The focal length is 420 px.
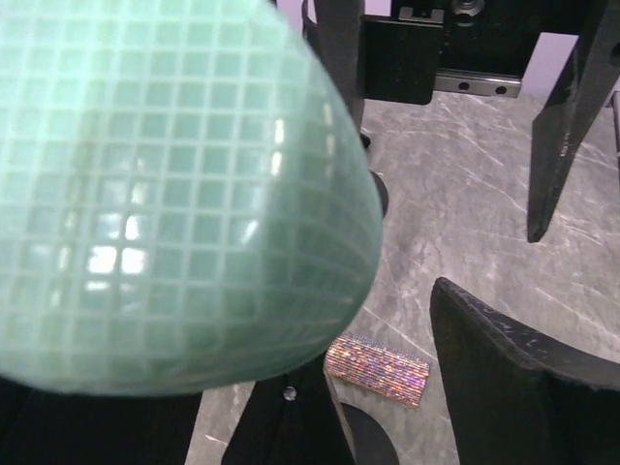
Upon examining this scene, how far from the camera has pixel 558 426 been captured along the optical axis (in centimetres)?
5.9

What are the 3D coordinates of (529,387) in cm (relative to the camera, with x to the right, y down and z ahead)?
(3.8, 2.6, 6.8)

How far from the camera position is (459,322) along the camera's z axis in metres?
0.110

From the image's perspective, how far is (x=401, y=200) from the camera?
0.482 metres

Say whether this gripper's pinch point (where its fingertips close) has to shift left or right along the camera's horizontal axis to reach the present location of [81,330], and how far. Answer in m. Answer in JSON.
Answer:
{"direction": "left", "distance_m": 0.032}

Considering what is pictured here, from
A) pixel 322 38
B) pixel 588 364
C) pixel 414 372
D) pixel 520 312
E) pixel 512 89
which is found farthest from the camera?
pixel 520 312

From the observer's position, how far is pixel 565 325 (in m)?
0.363

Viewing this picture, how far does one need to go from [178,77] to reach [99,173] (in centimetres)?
1.5

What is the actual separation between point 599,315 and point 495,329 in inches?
14.19

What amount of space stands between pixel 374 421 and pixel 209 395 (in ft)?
0.443

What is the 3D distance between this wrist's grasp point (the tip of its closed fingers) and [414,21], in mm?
135

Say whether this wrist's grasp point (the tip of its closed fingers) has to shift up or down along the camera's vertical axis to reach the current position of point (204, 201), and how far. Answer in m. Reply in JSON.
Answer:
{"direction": "up", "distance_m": 0.022}

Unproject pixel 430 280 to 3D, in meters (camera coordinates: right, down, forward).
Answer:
(0.120, 0.048, 0.406)

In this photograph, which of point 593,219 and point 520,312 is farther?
point 593,219

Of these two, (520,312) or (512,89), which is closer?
(512,89)

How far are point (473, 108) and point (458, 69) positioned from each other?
1.377 ft

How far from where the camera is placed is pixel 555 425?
60 mm

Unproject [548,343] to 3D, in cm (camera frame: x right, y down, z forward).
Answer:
(5.1, 2.4, 8.4)

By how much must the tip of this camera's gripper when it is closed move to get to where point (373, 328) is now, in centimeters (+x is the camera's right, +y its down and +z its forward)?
(5.2, 6.9, 22.7)

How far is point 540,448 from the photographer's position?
0.064 m

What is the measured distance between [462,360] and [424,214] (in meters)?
0.372

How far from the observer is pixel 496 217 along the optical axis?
0.454m

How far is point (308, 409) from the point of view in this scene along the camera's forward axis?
12.1 cm

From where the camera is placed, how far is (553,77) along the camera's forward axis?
1.977 ft

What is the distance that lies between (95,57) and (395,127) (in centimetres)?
55.8

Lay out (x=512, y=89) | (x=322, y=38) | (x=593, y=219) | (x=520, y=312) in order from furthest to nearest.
(x=593, y=219), (x=520, y=312), (x=512, y=89), (x=322, y=38)

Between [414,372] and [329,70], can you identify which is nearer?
[329,70]
